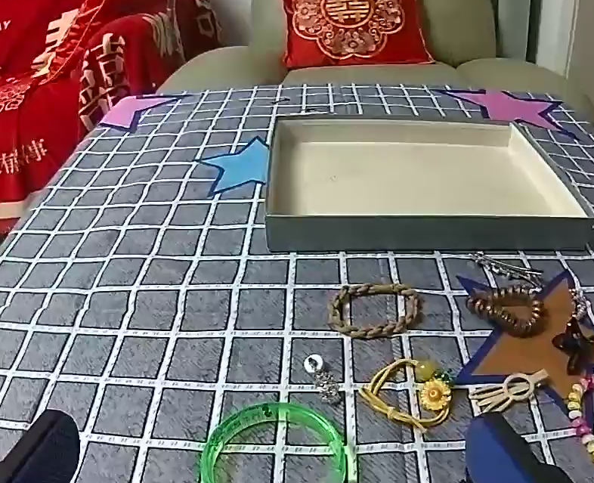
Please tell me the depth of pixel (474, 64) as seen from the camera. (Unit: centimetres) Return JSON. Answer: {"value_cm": 120.8}
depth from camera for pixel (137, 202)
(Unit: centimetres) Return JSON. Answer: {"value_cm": 45.1}
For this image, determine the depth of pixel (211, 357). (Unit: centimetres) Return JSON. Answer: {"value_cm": 29.2}
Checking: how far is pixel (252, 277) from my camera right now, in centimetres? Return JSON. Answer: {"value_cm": 35.3}
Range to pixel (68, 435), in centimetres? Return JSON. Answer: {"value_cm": 9.0}
